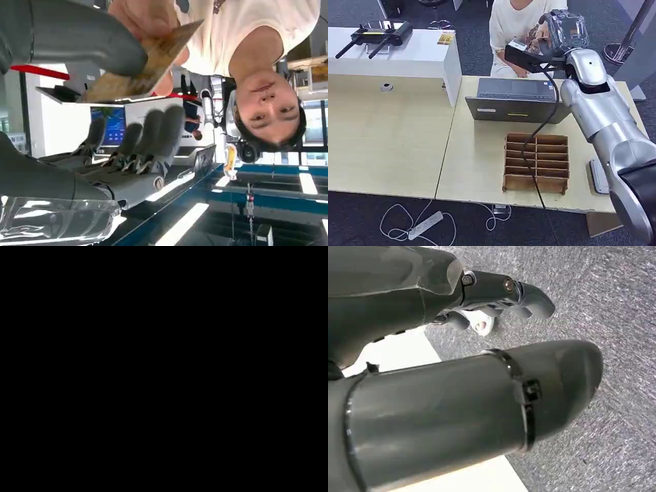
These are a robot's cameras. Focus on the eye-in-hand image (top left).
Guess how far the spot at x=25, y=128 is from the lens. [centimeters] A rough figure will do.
Approximately 334 centimeters.
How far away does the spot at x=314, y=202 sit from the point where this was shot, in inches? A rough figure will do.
About 141 inches.
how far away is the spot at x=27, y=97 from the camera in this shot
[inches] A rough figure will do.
The spot at x=27, y=97 sits about 129 inches away.
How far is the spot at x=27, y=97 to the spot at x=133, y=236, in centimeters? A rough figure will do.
About 258 centimeters apart.
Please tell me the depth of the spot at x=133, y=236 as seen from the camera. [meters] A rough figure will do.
2.67 meters or so.
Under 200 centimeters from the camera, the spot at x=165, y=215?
Nope.
